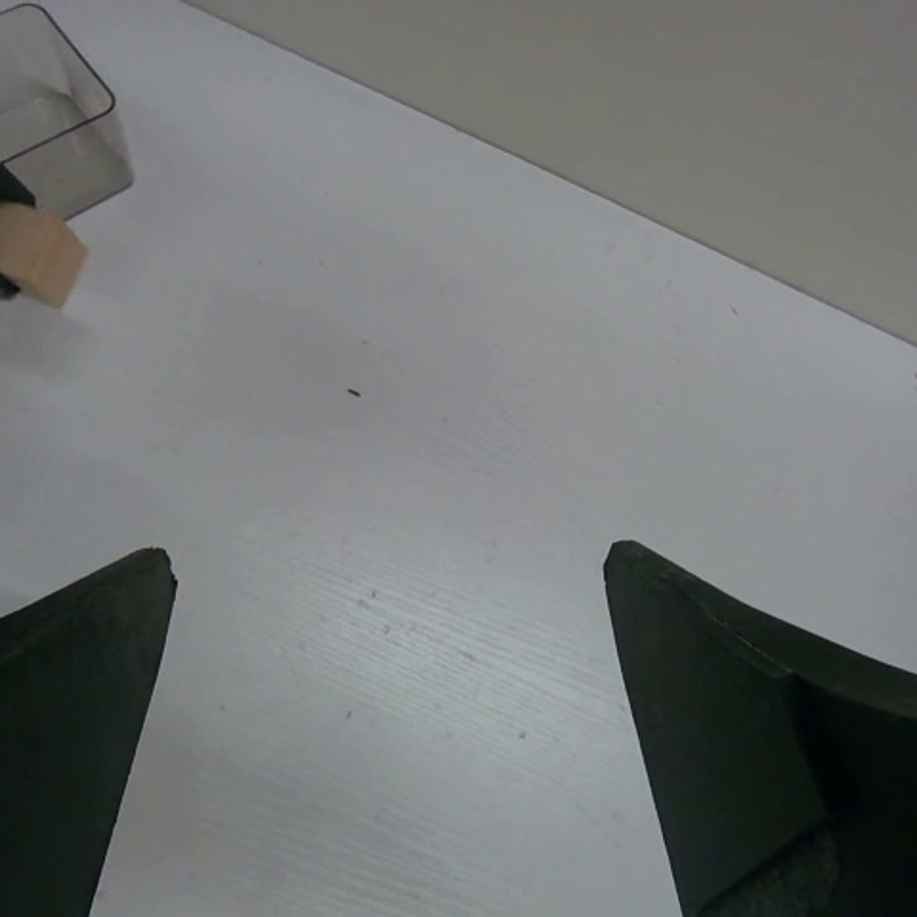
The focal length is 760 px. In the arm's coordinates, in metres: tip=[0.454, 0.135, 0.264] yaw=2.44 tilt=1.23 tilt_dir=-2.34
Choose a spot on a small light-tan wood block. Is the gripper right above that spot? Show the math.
Small light-tan wood block: at (25, 243)
Going straight down, the gripper lands at: (322, 670)
Error right in the picture: about -0.128 m
Error up in the picture: about 0.155 m
Picture right, in the arm's axes = (cos(yaw), sin(yaw)) = (cos(2.44), sin(2.44)) = (-0.764, 0.645)
Picture up, in the arm's axes = (-sin(yaw), cos(yaw)) = (-0.645, -0.764)
Move = error right * picture right + error up * picture up = -0.128 * (-0.764, 0.645) + 0.155 * (-0.645, -0.764) = (-0.002, -0.201) m
Goal = tip + move = (0.454, 0.135) + (-0.002, -0.201) = (0.452, -0.066) m
Distance to move = sqrt((-0.002)^2 + (-0.201)^2) = 0.201 m
Lined up (within 0.02 m)? 0.201 >= 0.02, so no
